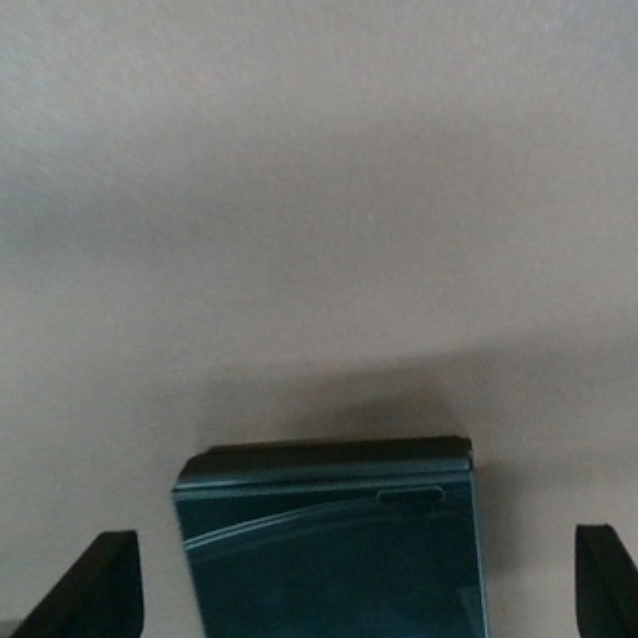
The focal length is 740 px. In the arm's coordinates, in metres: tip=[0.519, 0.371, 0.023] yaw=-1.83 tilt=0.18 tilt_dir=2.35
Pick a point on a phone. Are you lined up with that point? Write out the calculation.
Phone: at (337, 585)
Going straight down, the gripper lands at: (361, 529)
Gap right in the picture ~ -0.006 m
Gap up in the picture ~ -0.016 m
Picture right, in the arm's axes = (cos(yaw), sin(yaw)) = (cos(-1.83), sin(-1.83)) = (-0.256, -0.967)
Picture up, in the arm's axes = (-sin(yaw), cos(yaw)) = (0.967, -0.256)
Move = gap right * picture right + gap up * picture up = -0.006 * (-0.256, -0.967) + (-0.016) * (0.967, -0.256) = (-0.014, 0.010) m
Goal = tip + move = (0.519, 0.371) + (-0.014, 0.010) = (0.505, 0.381) m
Distance to move = sqrt((-0.014)**2 + 0.010**2) = 0.017 m
Lined up (within 0.02 m)? 0.017 < 0.02, so yes
